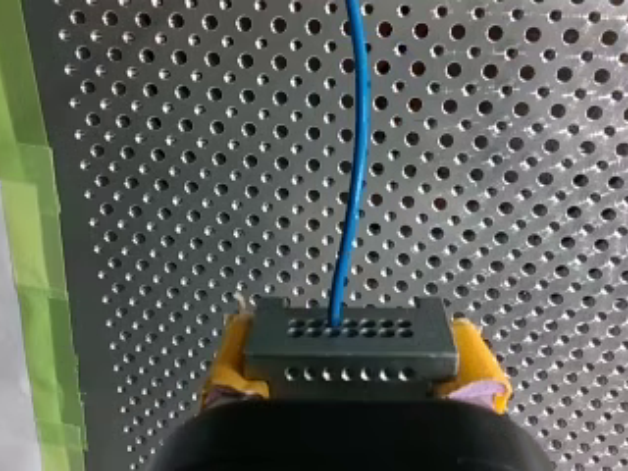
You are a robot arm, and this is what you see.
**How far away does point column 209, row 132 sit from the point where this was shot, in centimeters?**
Roughly 37.3 centimeters.

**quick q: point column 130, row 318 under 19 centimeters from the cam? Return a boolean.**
False

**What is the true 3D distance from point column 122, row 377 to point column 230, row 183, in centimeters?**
Close to 19.0 centimeters.

